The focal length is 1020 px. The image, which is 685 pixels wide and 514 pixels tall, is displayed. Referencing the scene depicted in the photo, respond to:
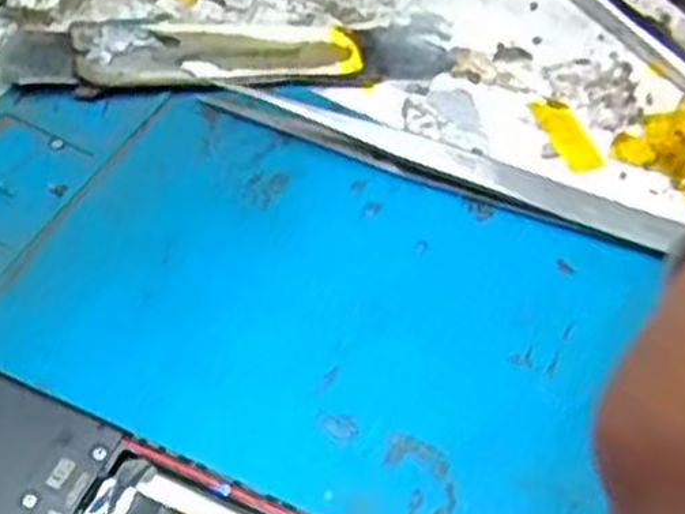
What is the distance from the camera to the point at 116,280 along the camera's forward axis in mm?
220

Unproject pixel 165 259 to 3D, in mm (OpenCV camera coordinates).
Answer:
(-39, 1, 225)

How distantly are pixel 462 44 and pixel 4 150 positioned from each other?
0.402ft

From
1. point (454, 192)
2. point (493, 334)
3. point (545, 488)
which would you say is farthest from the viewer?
point (454, 192)

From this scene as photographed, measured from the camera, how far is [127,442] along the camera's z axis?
18.7 cm

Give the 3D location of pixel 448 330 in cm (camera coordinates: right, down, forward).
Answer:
(2.3, 1.6, 21.9)

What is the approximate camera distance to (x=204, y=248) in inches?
8.99

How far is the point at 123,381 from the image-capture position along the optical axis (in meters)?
0.203

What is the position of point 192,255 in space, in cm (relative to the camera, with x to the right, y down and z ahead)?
(-3.3, 0.0, 22.6)

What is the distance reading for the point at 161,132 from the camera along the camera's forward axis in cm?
24.6

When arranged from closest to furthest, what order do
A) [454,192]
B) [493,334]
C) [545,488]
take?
[545,488] → [493,334] → [454,192]

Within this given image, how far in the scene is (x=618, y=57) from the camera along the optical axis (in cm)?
27.8

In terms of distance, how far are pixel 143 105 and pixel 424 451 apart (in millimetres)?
112

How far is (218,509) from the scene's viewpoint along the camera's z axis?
18.1cm

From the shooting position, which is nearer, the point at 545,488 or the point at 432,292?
the point at 545,488

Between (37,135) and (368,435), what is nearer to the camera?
(368,435)

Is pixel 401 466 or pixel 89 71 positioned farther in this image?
pixel 89 71

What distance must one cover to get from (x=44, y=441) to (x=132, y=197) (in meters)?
0.068

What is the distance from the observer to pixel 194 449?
194 millimetres

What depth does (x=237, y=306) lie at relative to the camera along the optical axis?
0.220 metres

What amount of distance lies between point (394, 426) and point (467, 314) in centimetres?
3.3

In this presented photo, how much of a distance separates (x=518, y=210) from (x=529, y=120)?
0.034 meters
